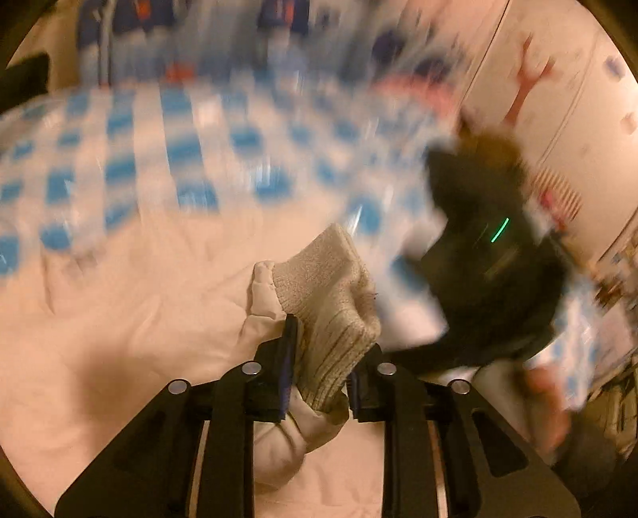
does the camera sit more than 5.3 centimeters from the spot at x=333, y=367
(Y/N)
Y
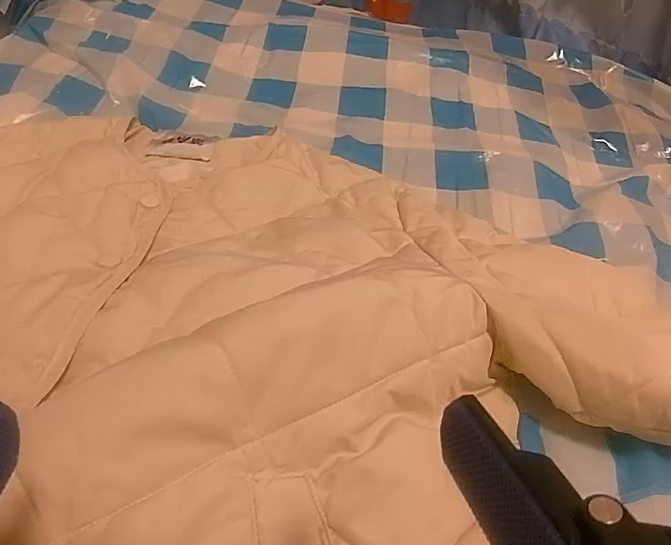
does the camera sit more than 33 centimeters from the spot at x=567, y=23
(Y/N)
Y
